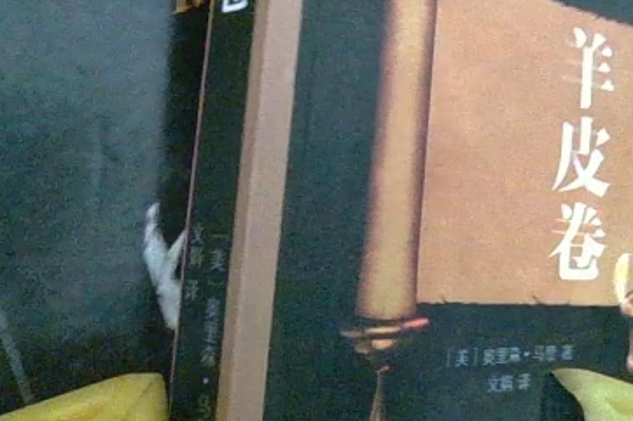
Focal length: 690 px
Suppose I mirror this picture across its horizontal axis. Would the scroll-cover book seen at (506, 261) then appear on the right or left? right
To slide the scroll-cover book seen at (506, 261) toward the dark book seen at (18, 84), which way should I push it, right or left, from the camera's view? left
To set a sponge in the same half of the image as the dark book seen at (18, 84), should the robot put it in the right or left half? left
